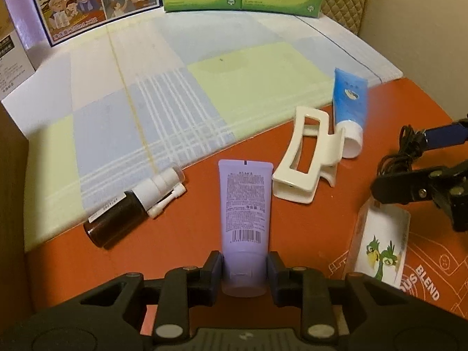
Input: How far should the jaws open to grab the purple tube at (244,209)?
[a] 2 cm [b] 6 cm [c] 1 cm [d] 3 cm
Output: d
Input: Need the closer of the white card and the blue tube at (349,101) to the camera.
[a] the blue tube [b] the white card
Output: b
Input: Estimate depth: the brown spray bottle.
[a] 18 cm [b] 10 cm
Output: a
